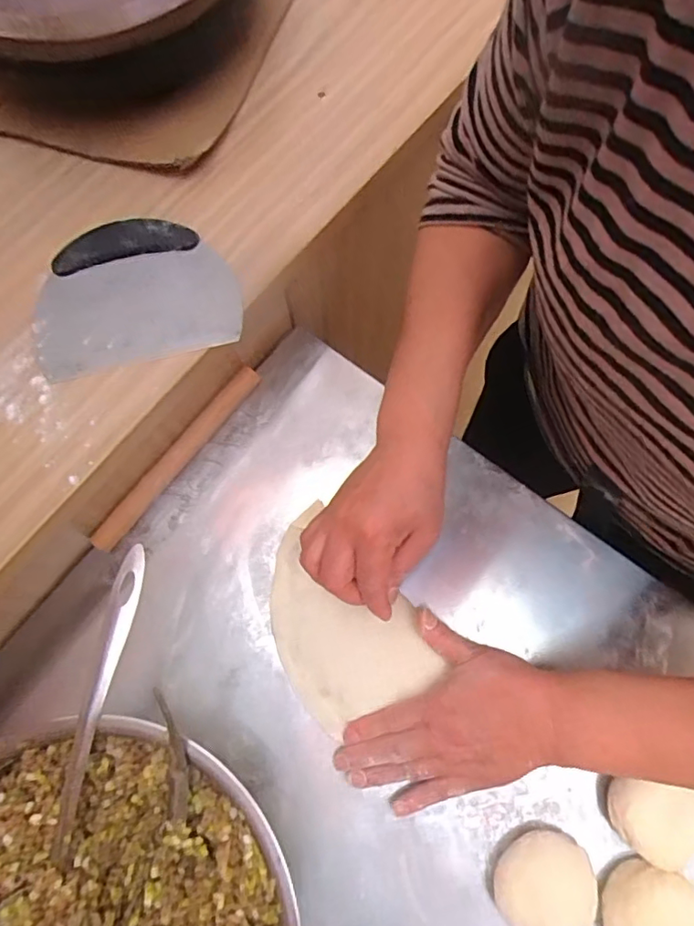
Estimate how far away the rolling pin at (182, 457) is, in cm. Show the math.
Opposite edges: (254, 370), (96, 549)
Real size ~ 20.5 cm
Apparent size = sqrt((254 - 96)**2 + (549 - 370)**2) = 239 px
Focal length ~ 540 px
Depth = focal length * real size / apparent size = 540 * 20.5 / 239 = 46.3 cm
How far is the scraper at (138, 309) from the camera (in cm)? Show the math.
Opposite edges: (33, 328), (238, 283)
Real size ~ 16.3 cm
Apparent size = sqrt((238 - 33)**2 + (328 - 283)**2) = 210 px
Depth = focal length * real size / apparent size = 540 * 16.3 / 210 = 41.9 cm
